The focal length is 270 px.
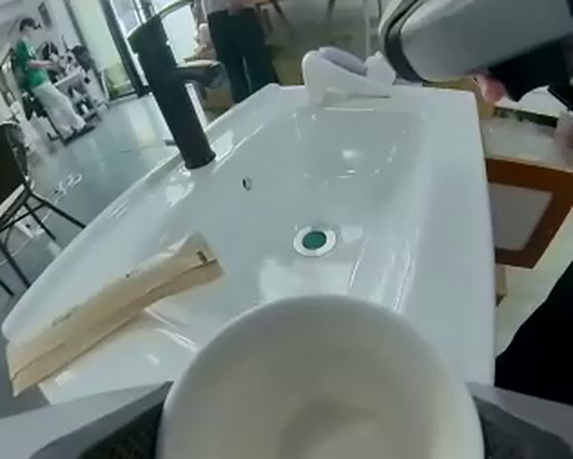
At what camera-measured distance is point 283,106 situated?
1.510 ft

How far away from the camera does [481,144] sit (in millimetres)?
270

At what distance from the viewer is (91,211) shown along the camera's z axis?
151.7 cm

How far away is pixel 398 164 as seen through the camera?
27.8 centimetres

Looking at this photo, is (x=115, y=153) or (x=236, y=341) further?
(x=115, y=153)

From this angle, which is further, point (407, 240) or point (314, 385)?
point (407, 240)

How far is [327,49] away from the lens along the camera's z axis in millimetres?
404

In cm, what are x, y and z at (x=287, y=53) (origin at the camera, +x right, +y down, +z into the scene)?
(-1.1, -145.6, 208.4)

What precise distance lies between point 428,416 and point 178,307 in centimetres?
17.8

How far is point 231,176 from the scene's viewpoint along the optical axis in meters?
0.329

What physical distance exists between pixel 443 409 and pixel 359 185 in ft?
0.753

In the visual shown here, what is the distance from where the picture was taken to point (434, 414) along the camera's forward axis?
63 mm

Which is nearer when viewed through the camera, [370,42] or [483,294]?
[483,294]

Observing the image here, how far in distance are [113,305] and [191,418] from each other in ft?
0.499

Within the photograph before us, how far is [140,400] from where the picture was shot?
0.243 ft

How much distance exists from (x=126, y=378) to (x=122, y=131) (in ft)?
10.059

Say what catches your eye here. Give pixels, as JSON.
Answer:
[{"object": "empty white cup", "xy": [318, 456]}]

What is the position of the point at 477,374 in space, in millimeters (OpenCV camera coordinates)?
(101, 77, 115)
